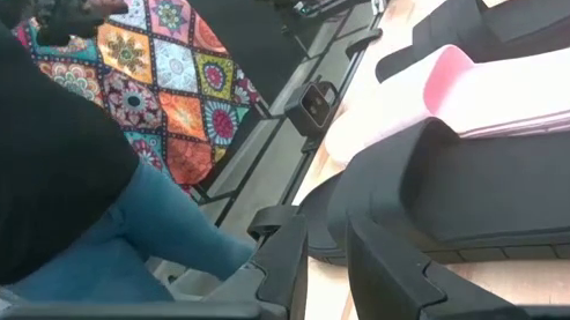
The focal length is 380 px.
[request] the camera and the surface at (430, 277) less than 3cm apart? (Y/N)
[reply] N
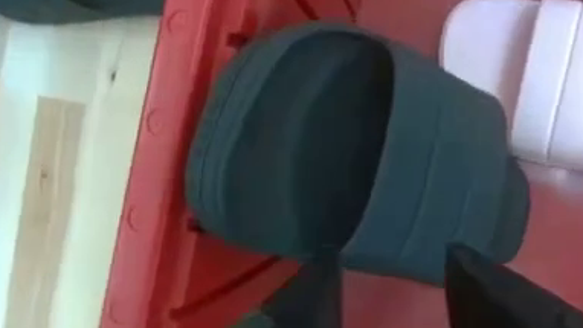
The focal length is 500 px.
[request] the camera and the surface at (501, 63) less than 49cm apart? (Y/N)
[reply] Y
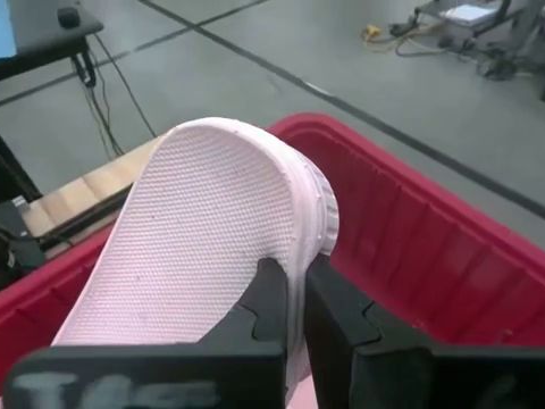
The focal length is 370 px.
[request] the camera and the surface at (95, 324) less than 5.5cm apart? (Y/N)
[reply] N
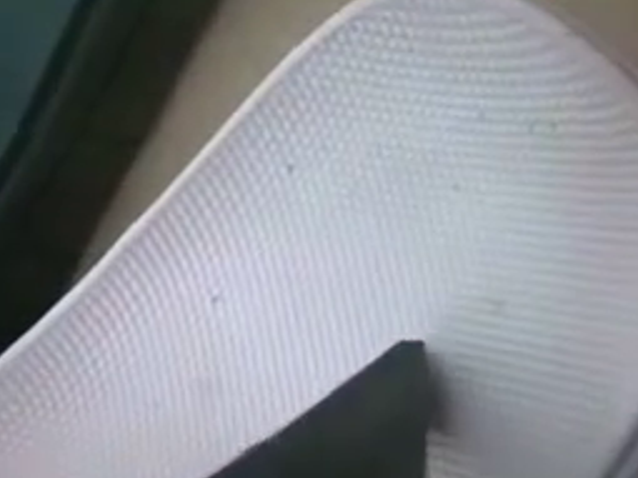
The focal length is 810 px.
[request] the camera and the surface at (339, 269) less than 8cm apart? (Y/N)
[reply] N
